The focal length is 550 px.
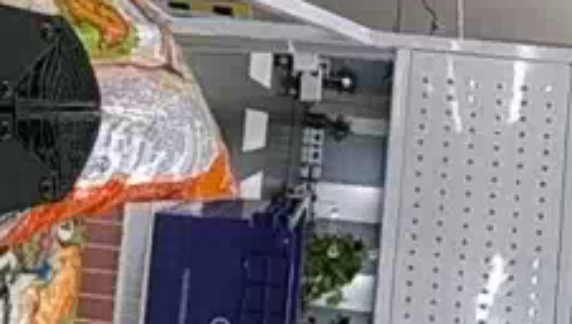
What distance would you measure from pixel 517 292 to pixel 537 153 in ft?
0.465

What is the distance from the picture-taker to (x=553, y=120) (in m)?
0.549

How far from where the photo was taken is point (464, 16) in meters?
2.114

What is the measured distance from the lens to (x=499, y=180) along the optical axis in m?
0.563

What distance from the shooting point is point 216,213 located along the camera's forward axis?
1.265 m

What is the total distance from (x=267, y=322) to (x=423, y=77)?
80.8 centimetres

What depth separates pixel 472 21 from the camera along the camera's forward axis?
2.115 meters

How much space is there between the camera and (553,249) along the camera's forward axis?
1.822 ft

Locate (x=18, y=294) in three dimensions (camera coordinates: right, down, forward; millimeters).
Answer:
(-215, 106, 450)

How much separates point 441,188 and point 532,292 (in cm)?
13.5

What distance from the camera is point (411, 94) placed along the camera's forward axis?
0.570 meters

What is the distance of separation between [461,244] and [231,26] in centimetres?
33.3

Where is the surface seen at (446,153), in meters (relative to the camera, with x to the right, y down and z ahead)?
(0.166, -0.010, 0.570)

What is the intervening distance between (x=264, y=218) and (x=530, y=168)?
740mm

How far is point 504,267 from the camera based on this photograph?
1.858 feet

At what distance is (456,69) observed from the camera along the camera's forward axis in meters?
0.564

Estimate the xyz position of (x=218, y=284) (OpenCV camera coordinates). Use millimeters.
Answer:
(-147, 267, 1237)

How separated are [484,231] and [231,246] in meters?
0.741
